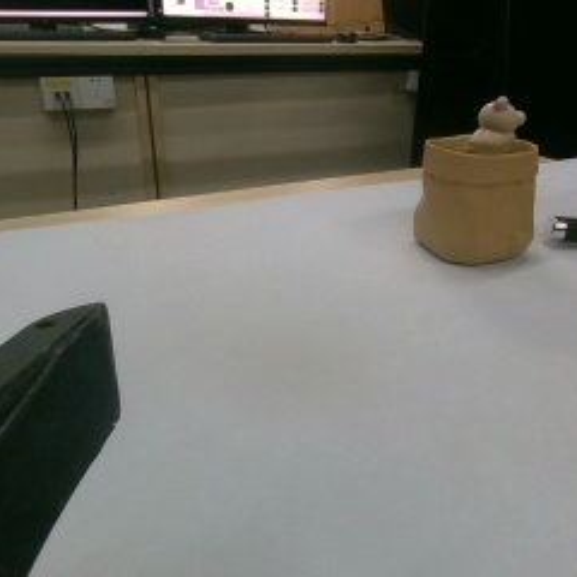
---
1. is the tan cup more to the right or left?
right
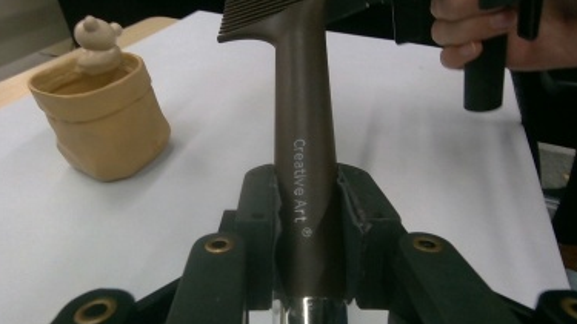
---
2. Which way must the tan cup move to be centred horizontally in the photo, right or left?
right
